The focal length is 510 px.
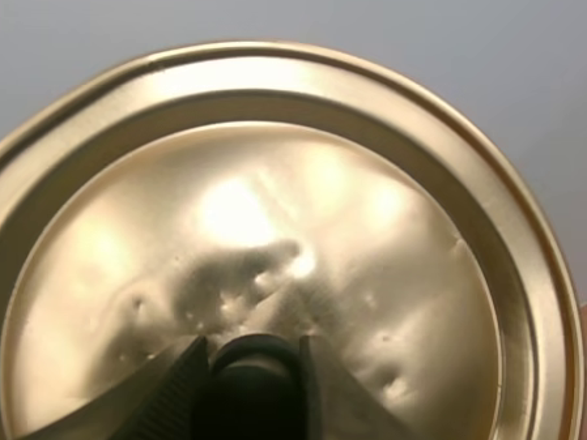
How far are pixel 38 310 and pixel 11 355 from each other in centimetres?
1.5

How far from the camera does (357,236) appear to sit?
0.461ft

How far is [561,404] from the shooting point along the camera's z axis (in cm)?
12.8

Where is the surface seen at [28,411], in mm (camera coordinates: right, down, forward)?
(-72, 52, 138)

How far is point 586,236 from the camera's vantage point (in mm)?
481

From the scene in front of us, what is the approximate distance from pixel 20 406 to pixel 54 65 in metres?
0.253

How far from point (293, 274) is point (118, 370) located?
2.12 inches

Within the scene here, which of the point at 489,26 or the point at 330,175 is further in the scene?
the point at 489,26

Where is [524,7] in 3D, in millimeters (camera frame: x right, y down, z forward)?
(156, -144, 339)

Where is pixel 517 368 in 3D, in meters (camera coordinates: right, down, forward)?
(0.060, 0.040, 0.134)

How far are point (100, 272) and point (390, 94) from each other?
92 millimetres

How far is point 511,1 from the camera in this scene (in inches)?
13.20

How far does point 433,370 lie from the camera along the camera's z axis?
13.7 centimetres

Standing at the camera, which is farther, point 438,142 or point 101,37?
point 101,37

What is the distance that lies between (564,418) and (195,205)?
112 mm

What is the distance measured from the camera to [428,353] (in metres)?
0.138

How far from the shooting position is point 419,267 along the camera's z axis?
14.0 centimetres

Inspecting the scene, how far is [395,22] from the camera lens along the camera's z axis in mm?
333

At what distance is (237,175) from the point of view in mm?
141

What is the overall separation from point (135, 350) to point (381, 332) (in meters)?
0.067
